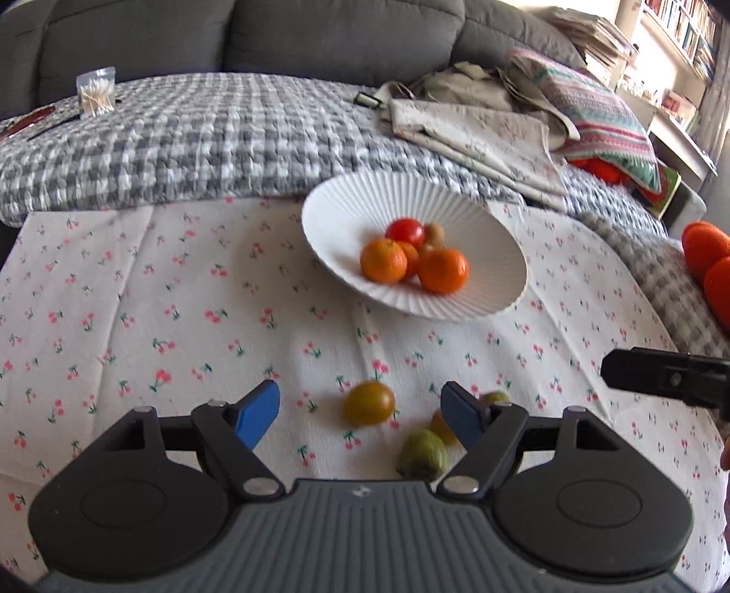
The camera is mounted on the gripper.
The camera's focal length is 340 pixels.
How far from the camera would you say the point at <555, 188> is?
458 mm

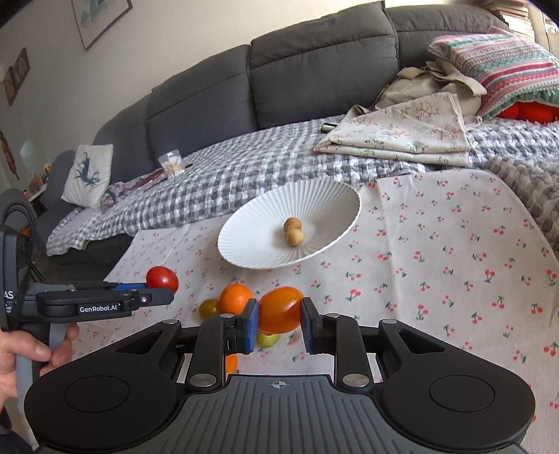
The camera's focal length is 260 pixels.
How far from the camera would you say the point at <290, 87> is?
829 mm

